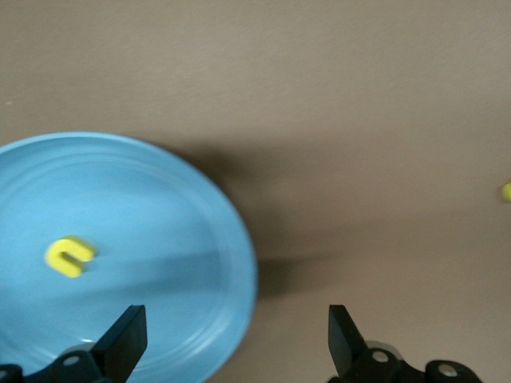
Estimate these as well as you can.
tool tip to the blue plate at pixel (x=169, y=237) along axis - 0.048 m
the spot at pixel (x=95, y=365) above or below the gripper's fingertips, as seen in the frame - Below
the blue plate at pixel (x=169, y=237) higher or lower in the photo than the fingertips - Higher
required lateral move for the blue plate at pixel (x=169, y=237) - Left
